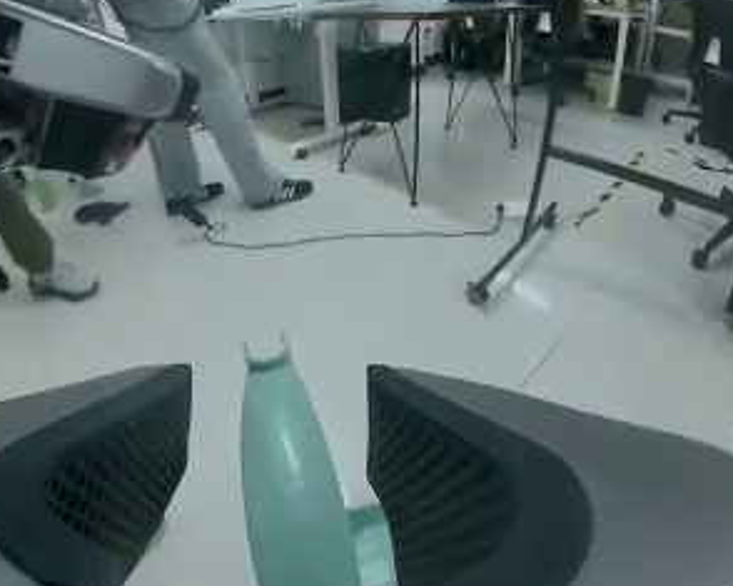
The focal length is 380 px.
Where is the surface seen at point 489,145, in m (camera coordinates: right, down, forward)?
(0.781, -0.848, 2.193)

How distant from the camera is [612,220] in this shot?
158.3 cm

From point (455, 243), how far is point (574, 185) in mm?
849

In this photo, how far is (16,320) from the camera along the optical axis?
1.073 metres

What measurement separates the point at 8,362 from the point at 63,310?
27.7 centimetres

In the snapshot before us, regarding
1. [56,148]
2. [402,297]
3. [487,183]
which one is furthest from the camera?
[487,183]

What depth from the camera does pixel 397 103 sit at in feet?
7.990

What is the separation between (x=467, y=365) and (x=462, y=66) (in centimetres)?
380.3

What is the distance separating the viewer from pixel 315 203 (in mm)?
1715

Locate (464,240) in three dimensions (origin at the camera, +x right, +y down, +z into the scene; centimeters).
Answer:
(38.9, -19.4, 150.7)

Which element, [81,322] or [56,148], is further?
[81,322]

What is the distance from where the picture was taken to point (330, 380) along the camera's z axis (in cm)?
105.0

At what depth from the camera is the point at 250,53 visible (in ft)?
7.945

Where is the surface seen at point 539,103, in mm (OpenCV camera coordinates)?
(1519, -1469, 2859)

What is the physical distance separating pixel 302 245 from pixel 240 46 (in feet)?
6.512

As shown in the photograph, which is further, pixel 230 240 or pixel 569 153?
pixel 230 240

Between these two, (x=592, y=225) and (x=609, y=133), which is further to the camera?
(x=609, y=133)

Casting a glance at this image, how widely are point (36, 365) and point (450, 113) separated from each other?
2.774 meters

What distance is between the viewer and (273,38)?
249.1cm

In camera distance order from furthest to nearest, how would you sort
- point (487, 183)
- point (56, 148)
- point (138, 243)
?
point (487, 183) > point (138, 243) > point (56, 148)

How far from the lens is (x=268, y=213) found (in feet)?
5.422

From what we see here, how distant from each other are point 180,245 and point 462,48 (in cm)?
363.2

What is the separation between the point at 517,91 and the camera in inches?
114.73
